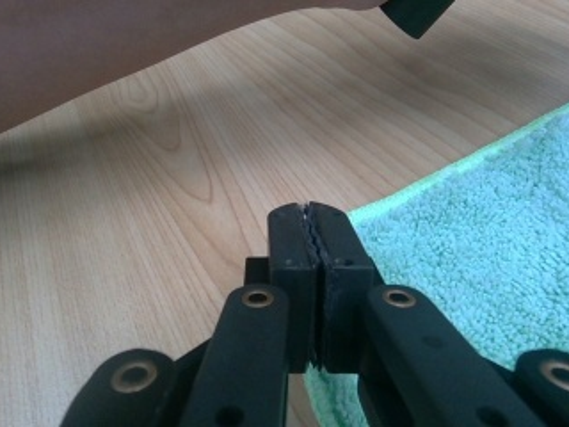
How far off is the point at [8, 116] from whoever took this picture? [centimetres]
approximately 15.3 cm
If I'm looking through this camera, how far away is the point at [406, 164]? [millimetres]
approximately 162 mm
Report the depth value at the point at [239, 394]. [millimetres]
approximately 51 mm
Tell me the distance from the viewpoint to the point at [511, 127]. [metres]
approximately 0.168 m
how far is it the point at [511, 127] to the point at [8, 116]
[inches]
approximately 8.3 in
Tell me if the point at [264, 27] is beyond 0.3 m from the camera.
no
